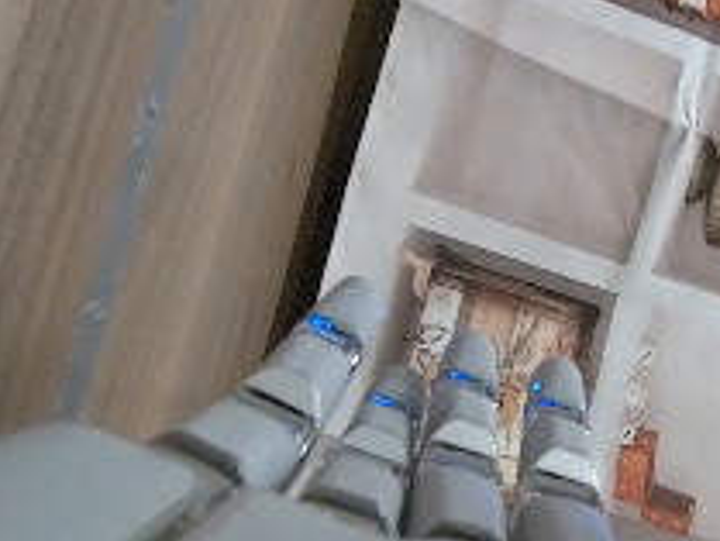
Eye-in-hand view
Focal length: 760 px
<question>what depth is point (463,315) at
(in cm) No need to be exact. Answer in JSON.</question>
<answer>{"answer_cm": 48}</answer>
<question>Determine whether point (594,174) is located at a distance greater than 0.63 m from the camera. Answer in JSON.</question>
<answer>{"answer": false}</answer>
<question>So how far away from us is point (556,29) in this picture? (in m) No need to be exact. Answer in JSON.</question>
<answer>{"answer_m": 0.48}</answer>
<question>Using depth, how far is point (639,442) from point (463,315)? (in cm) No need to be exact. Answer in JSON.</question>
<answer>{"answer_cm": 14}</answer>
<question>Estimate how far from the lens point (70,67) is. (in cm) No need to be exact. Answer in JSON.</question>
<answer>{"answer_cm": 24}</answer>
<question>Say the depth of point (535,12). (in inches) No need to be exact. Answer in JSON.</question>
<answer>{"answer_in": 19}</answer>
